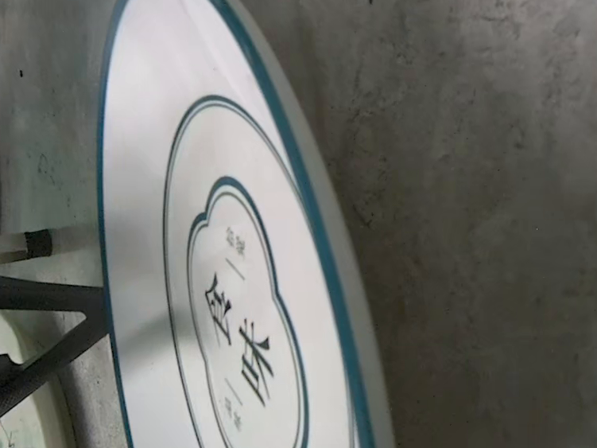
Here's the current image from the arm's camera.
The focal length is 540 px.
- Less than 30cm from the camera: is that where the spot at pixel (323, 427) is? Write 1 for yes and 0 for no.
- 1
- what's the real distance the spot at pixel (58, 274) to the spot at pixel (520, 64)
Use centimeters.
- Approximately 32.3cm
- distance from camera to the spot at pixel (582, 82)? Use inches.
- Approximately 3.6in
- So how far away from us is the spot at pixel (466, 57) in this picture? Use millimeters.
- Approximately 109mm
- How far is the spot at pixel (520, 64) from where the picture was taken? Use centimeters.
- Approximately 10.0cm
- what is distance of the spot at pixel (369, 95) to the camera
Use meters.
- Approximately 0.133m
